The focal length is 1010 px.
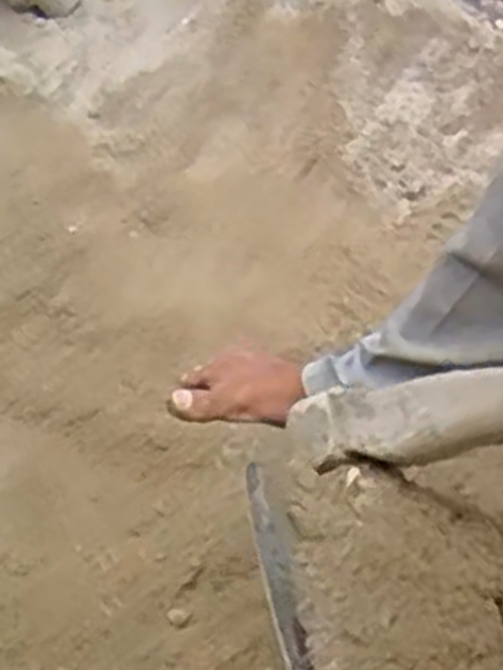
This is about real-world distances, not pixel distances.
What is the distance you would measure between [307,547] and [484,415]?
0.485ft

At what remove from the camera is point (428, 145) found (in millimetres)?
1368

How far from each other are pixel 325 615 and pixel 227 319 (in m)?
0.501

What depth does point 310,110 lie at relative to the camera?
4.528ft

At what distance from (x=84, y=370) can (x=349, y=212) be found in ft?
1.390

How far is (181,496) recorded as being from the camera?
950 millimetres

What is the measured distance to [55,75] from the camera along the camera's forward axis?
1352 millimetres

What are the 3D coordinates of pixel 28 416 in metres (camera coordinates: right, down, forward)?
(-0.220, 0.080, 0.988)

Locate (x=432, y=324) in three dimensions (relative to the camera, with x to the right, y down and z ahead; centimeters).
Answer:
(15.6, -1.1, 91.3)

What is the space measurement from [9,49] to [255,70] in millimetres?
350

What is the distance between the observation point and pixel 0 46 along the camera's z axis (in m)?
1.369

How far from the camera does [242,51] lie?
4.729 ft

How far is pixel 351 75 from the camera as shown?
144.1 cm

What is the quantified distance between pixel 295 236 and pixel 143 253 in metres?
0.192

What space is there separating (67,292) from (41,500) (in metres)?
0.254

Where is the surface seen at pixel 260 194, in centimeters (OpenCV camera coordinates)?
(1.1, -17.8, 127.0)

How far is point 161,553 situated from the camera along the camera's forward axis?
895 millimetres

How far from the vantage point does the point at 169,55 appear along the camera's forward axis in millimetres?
1415
